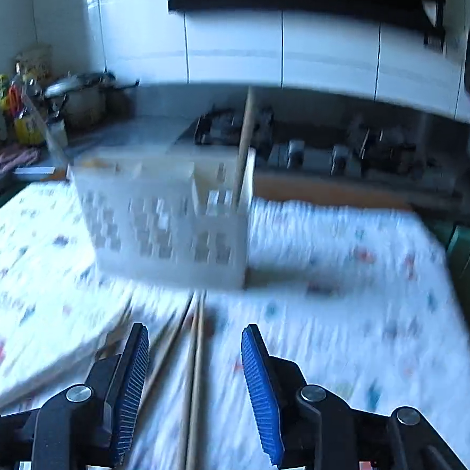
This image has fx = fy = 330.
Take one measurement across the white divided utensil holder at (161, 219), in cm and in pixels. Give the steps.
Actual size: about 15.0 cm
Edges: (160, 284), (161, 153)
Size in pixels = sqrt((161 - 160)^2 + (284 - 153)^2) = 131 px
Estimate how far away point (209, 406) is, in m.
0.258
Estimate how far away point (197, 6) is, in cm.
83.4
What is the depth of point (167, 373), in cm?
28.8
